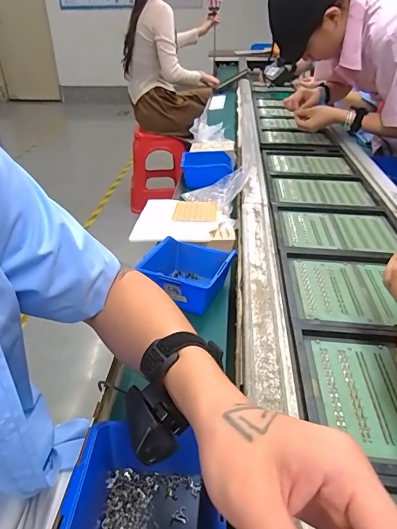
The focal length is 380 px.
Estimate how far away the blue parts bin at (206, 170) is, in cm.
102.1
